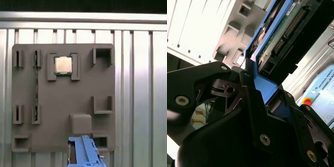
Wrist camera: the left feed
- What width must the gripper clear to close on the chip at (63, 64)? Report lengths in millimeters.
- 33 mm
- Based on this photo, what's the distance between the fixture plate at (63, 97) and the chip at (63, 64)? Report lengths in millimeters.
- 66 mm
